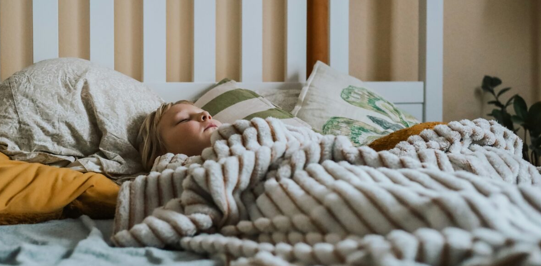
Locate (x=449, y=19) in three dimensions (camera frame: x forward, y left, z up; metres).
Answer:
(2.03, -0.79, 0.50)

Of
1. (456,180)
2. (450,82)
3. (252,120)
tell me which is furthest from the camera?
(450,82)

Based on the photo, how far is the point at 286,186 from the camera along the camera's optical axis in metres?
0.63

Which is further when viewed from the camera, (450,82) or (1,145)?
(450,82)

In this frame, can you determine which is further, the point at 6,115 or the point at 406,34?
the point at 406,34

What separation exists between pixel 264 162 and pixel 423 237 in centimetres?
30

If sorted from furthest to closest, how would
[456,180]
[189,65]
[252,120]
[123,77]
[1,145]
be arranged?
[189,65] → [123,77] → [1,145] → [252,120] → [456,180]

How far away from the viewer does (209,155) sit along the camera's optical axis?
729mm

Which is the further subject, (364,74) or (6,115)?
(364,74)

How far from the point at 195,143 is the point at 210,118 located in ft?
0.29

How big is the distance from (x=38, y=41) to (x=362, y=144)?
109 centimetres

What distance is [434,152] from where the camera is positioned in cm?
76

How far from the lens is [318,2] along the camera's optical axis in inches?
69.2

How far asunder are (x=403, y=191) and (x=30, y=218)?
2.21 feet

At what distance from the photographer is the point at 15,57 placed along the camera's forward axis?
1.53m

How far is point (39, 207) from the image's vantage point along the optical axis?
2.75 feet

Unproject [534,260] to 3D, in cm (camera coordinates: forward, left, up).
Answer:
(39, -22, -11)

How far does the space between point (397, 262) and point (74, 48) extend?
4.84ft

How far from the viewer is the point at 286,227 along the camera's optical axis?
58 centimetres

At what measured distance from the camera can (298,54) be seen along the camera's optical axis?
1731 mm

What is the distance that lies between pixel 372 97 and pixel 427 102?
0.36 metres

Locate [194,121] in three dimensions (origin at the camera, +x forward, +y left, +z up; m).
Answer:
(1.17, 0.19, 0.03)

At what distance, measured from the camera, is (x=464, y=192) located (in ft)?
1.63
